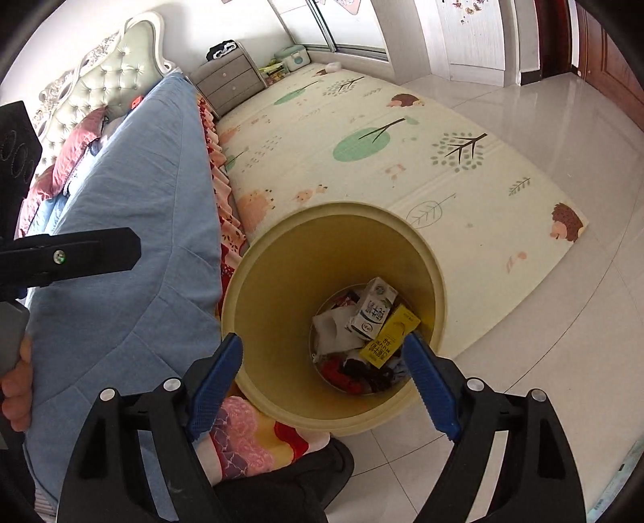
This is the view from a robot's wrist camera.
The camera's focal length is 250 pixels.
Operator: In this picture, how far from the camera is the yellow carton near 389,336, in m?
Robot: 0.429 m
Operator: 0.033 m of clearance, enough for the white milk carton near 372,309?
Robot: No
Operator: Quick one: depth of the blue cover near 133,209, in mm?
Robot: 270 mm
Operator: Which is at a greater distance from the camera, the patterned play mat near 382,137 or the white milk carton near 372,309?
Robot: The patterned play mat
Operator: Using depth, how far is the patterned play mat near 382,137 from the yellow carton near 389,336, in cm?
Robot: 65.7 cm
